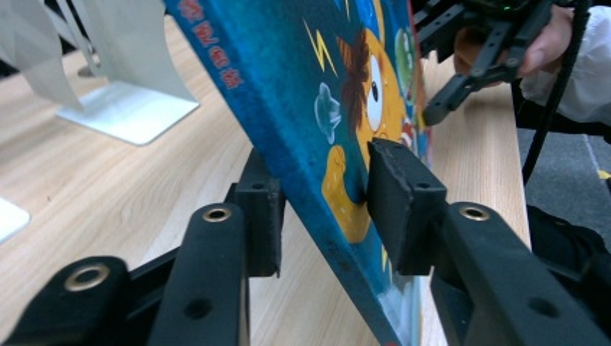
Estimate depth: pixel (133,48). Tell me briefly. Estimated at 34 cm.
Which object has the greater depth, pixel (149,312) or pixel (345,214)? Tell me briefly. Pixel (345,214) is farther.
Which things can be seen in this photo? Black gripper jaws, blue cartoon book, white bookend-like panels, wooden surface, hand, black device, grey floor
Which one is more distant from the lens: pixel (291,283) or the picture book at (317,108)? Tell me briefly. Pixel (291,283), it's more distant.
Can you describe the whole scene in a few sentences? A black two-jawed gripper holds a thin, blue, book-like item with a colourful cartoon character on it, above a light wood-grain surface. White bent panels resembling bookends stand at the upper left. At the upper right, a hand is holding another black device, with a grey floor visible below.
How far away does pixel (450,90) sit from the point where this was shot? Tell me briefly. About 23 cm.
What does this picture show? It shows a black gripper grasping a blue illustrated book over a light wooden surface, with a person's hand holding another black device nearby.
